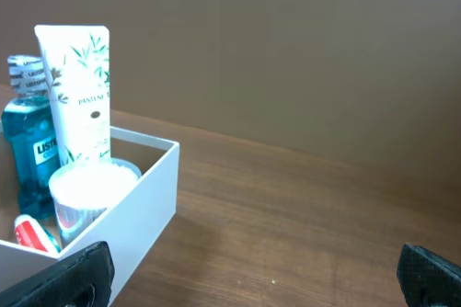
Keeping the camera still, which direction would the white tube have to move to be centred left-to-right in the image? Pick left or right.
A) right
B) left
A) right
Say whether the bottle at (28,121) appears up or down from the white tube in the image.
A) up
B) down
B) down
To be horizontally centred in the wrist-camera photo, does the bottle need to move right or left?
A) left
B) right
B) right
